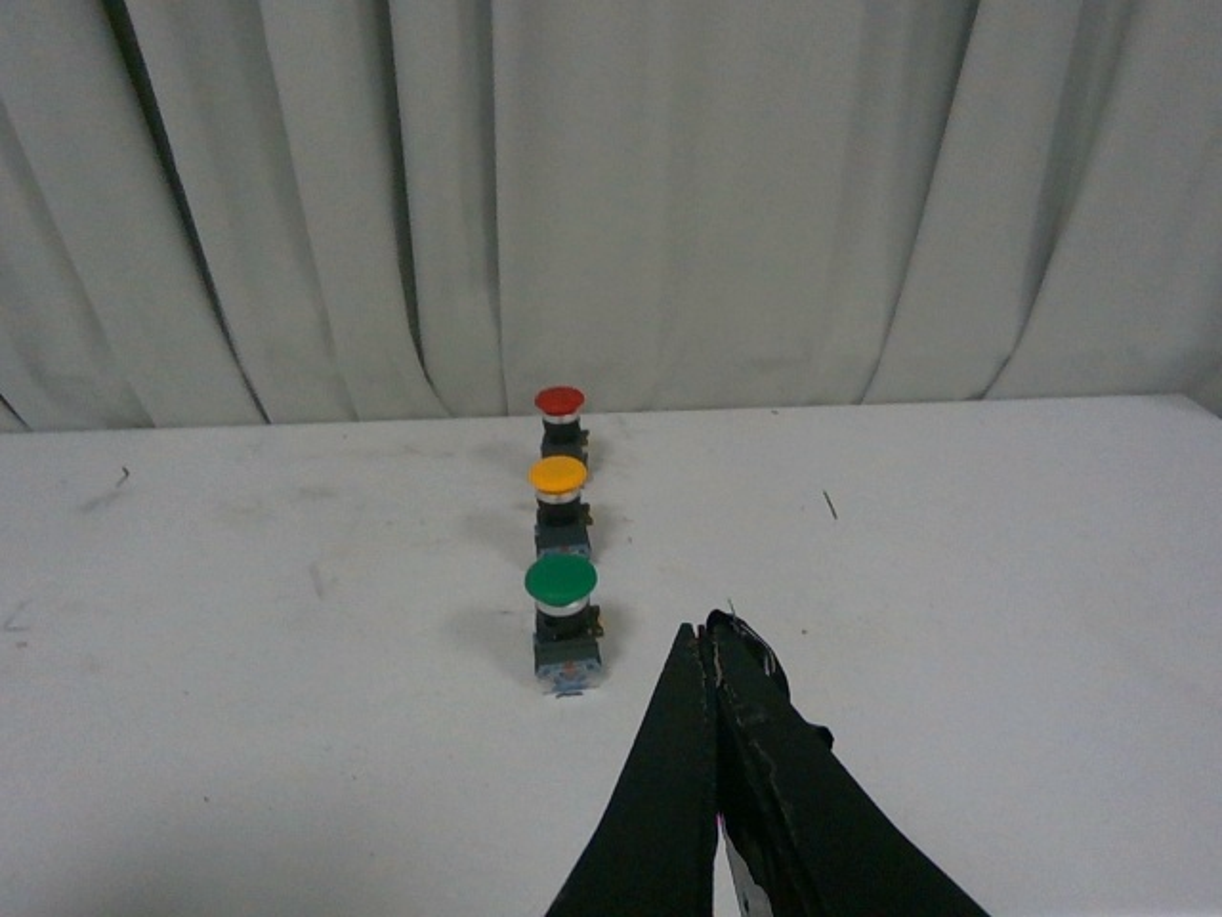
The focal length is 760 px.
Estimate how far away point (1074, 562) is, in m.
0.523
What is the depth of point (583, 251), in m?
0.621
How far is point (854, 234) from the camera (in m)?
0.619
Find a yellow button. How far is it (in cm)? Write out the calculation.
Pixel: (558, 490)
Opposite edges: (529, 475), (587, 475)
Apparent span = 587 - 529 = 58 px
Physical span ~ 3.7 cm
Depth = focal length * physical span / apparent span = 760 * 3.7 / 58 = 48.5 cm
